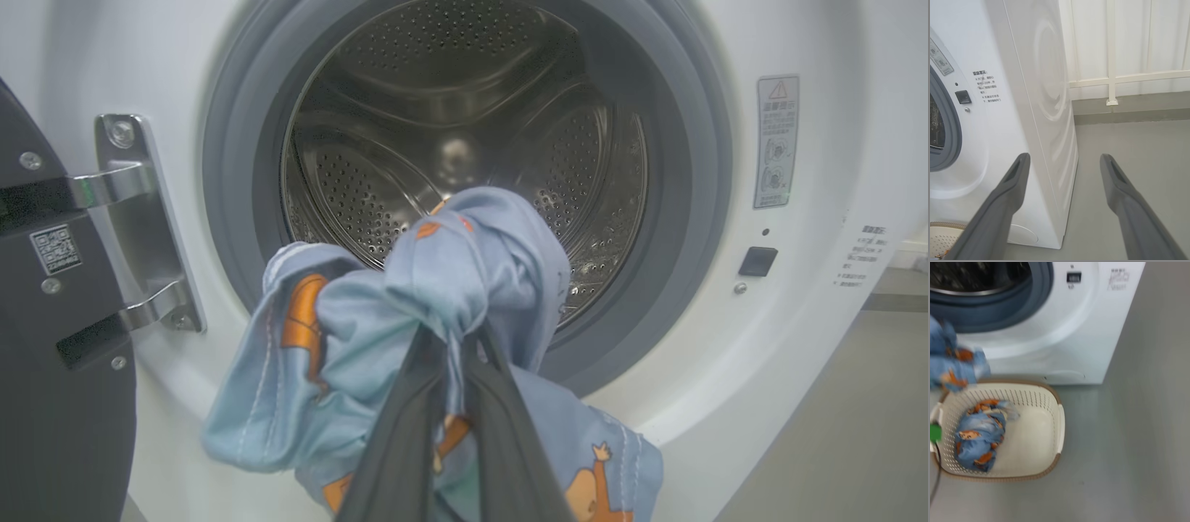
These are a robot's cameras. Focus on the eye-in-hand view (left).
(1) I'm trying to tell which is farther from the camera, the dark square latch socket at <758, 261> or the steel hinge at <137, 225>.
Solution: Farther: the dark square latch socket
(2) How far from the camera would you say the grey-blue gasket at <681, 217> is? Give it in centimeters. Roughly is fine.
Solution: The camera is 24 cm from the grey-blue gasket at <681, 217>.
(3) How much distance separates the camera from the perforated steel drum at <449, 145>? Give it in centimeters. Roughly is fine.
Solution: The depth is 53 cm.
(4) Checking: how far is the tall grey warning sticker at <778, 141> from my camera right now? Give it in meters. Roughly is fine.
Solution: 0.21 m or so.
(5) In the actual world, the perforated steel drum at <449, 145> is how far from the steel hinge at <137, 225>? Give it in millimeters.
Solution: Best guess: 402 mm.
